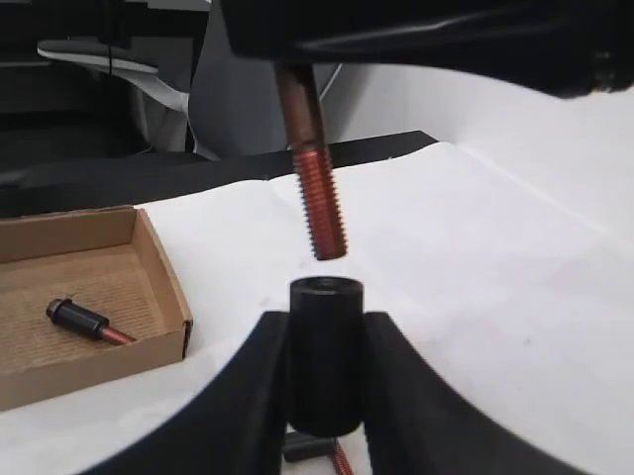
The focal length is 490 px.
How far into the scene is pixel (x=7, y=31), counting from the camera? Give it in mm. Pixel (x=7, y=31) has a depth from the camera of 1033 mm.
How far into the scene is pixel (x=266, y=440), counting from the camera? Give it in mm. Pixel (x=266, y=440) has a depth from the camera of 79 mm.
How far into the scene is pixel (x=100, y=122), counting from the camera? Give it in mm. Pixel (x=100, y=122) has a depth from the camera of 2025 mm.
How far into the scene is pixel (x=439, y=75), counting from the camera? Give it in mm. Pixel (x=439, y=75) has a depth from the camera of 838 mm.
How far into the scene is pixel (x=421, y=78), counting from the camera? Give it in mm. Pixel (x=421, y=78) has a depth from the camera of 868 mm.
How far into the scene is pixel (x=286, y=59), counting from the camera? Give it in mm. Pixel (x=286, y=59) has a depth from the camera of 105 mm.
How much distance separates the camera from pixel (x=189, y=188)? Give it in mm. The range from the camera to pixel (x=189, y=188) is 571 mm.
